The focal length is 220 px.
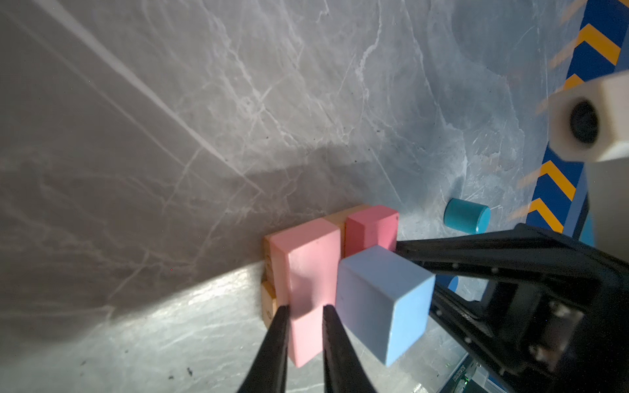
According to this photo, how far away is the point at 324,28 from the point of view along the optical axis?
0.349ft

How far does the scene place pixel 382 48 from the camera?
13.1 centimetres

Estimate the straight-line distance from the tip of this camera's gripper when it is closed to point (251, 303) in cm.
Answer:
3.7

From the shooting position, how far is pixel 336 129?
4.88 inches

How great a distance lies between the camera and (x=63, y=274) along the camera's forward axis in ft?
0.238

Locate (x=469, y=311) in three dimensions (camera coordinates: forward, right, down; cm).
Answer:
(13.1, 9.7, 6.6)

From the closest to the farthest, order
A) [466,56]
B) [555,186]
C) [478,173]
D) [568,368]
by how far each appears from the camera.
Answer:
[568,368] < [466,56] < [478,173] < [555,186]

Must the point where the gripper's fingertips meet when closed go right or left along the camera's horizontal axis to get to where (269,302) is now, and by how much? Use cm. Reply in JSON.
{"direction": "left", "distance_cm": 1.8}

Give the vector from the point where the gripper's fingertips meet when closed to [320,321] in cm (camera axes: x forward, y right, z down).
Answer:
(1.2, 0.8, 0.7)

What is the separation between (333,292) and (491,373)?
0.084 m

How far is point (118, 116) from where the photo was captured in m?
0.072

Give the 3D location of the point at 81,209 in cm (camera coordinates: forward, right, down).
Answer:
(7.2, -7.3, 0.5)

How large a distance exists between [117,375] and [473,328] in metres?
0.165

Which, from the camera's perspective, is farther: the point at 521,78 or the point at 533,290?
the point at 521,78

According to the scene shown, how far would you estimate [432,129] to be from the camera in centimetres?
18.1

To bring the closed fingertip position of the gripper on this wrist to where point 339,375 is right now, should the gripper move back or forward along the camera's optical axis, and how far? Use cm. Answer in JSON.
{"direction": "back", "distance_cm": 3.4}

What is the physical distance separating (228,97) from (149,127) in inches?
1.19

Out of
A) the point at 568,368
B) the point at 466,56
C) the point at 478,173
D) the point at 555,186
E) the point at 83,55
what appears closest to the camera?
the point at 83,55

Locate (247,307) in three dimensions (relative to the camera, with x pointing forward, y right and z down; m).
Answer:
(0.116, -0.031, 0.056)

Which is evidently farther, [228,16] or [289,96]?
[289,96]

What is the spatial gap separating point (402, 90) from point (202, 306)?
0.550ft

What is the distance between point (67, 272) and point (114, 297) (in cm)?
1.6

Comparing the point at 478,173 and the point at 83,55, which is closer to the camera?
the point at 83,55

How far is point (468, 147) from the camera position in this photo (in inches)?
9.01

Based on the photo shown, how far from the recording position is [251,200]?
104 millimetres

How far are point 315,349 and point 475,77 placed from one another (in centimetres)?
24.9

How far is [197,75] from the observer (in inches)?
3.21
